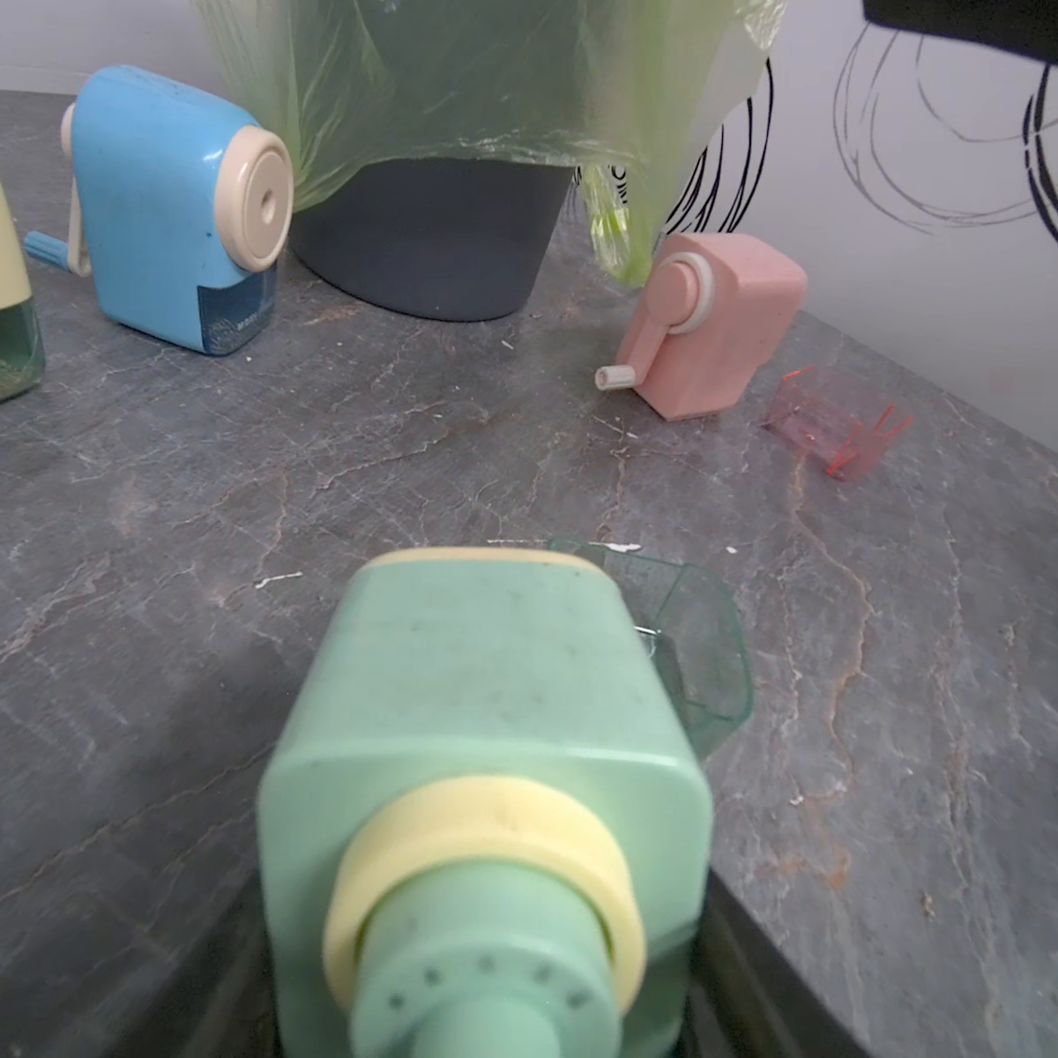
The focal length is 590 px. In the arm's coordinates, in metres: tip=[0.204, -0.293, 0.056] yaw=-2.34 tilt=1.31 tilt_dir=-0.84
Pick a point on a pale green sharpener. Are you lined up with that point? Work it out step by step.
Pale green sharpener: pixel (484, 677)
Spot straight below the gripper: (476, 868)
Error right in the picture ≈ -0.010 m
Error up in the picture ≈ 0.006 m
Picture right, in the arm's axes = (cos(yaw), sin(yaw)) = (cos(-2.34), sin(-2.34)) = (-0.696, -0.718)
Picture up, in the arm's axes = (-sin(yaw), cos(yaw)) = (0.718, -0.696)
Move = error right × picture right + error up × picture up = -0.010 × (-0.696, -0.718) + 0.006 × (0.718, -0.696) = (0.011, 0.003) m
Target = tip + move = (0.204, -0.293) + (0.011, 0.003) = (0.215, -0.290) m
Distance to move = √(0.011² + 0.003²) = 0.011 m
Lined up (within 0.02 m)? 0.011 < 0.02, so yes
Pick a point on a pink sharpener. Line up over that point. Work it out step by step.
Pink sharpener: pixel (725, 288)
Spot straight below the gripper: (476, 868)
Error right in the picture ≈ 0.116 m
Error up in the picture ≈ 0.243 m
Picture right, in the arm's axes = (cos(yaw), sin(yaw)) = (cos(-2.34), sin(-2.34)) = (-0.696, -0.718)
Picture up, in the arm's axes = (-sin(yaw), cos(yaw)) = (0.718, -0.696)
Move = error right × picture right + error up × picture up = 0.116 × (-0.696, -0.718) + 0.243 × (0.718, -0.696) = (0.094, -0.252) m
Target = tip + move = (0.204, -0.293) + (0.094, -0.252) = (0.298, -0.545) m
Distance to move = √(0.094² + (-0.252)²) = 0.269 m
Lined up already (within 0.02 m)? 0.269 ≥ 0.02, so no
